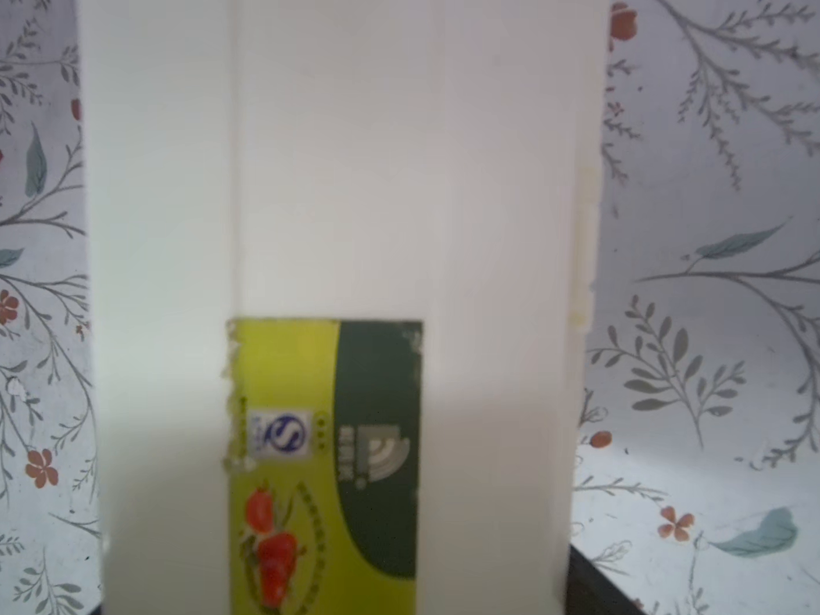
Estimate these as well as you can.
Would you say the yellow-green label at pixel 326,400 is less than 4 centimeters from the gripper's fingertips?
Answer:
no
